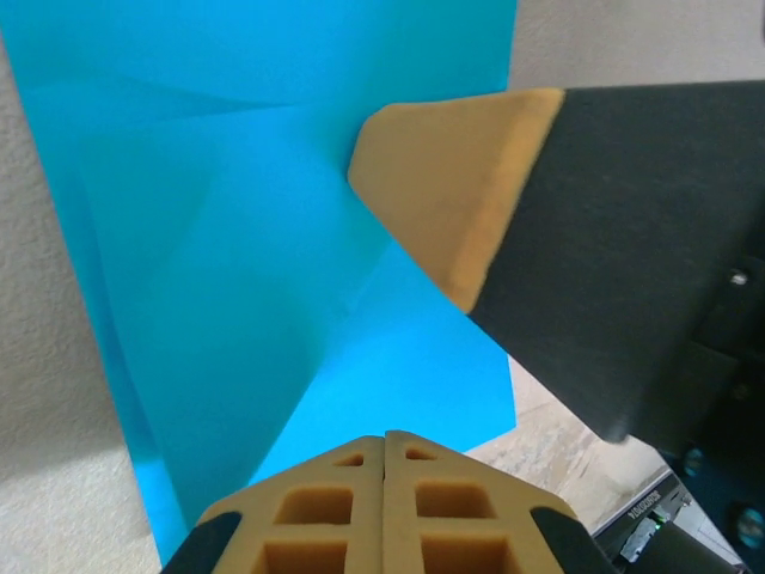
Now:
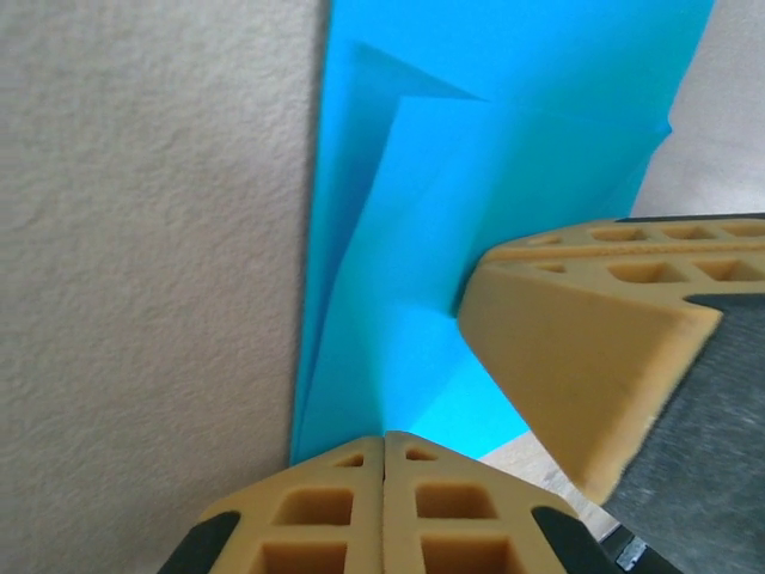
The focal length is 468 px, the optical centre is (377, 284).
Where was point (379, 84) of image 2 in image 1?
[68, 95]
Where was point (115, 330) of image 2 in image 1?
out of view
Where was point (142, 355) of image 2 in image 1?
out of view
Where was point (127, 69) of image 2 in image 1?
out of view
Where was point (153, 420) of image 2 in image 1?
out of view
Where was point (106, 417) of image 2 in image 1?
out of view
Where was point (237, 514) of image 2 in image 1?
on the gripper
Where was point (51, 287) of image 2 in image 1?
out of view
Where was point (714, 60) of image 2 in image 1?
[542, 30]
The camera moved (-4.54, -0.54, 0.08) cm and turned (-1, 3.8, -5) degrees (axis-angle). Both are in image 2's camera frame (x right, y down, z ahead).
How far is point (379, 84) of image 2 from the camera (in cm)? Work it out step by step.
In image 1: (68, 95)
Lens distortion: small
Corrected for the turn = (68, 95) rotated by (1, -3.8, 5) degrees = (38, 47)
Disparity in x = 38 - 379 = -341 px
Pixels from centre = 38 - 377 = -339 px
Depth = (focal length × move right - pixels from centre × move ahead) / disparity = (468 × (-4.54) - (-339) × 0.08) / (-341) = (-2124.72 - (-27.12)) / (-341) = -2097.6 / (-341) = 6.2 cm
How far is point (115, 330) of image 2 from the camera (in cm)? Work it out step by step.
In image 1: out of view, so can't triangulate
Depth by eye ≈ 5.5 cm
